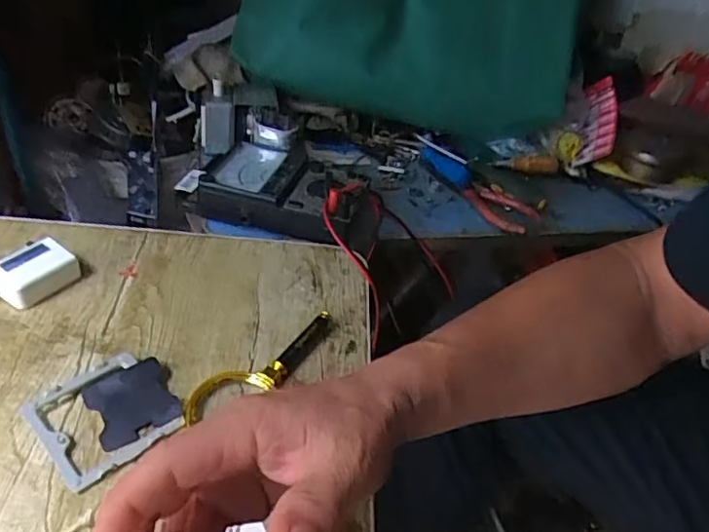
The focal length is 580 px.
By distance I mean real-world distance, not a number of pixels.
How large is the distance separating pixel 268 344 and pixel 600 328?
250 mm

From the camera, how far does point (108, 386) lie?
0.419 meters

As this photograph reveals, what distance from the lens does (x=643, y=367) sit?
0.413 m

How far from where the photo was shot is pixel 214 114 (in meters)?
0.699

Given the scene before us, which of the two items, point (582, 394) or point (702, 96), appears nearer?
point (582, 394)

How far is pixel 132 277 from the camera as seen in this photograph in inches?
20.68

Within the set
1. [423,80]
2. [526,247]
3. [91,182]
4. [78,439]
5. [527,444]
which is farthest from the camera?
[423,80]

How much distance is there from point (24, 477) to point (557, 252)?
0.596 m

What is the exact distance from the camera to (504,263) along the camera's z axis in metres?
0.708

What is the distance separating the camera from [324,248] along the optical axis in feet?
1.927

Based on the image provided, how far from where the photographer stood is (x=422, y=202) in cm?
72.1

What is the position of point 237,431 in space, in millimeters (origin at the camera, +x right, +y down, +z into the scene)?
(-53, 74, 257)

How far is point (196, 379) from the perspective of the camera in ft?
1.429

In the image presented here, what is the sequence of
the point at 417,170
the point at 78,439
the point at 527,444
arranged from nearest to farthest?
the point at 78,439 → the point at 527,444 → the point at 417,170

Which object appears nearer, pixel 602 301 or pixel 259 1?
pixel 602 301

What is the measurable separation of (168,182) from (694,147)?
2.411 feet

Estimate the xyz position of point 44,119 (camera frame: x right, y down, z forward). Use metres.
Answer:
(-0.507, -0.240, 0.918)

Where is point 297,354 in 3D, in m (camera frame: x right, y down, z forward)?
(-0.046, 0.070, 0.461)

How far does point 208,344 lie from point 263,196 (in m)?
0.183

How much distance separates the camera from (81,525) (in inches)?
13.54

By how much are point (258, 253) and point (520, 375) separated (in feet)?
0.972

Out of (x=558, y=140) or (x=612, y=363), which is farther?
(x=558, y=140)

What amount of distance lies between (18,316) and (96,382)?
0.112m
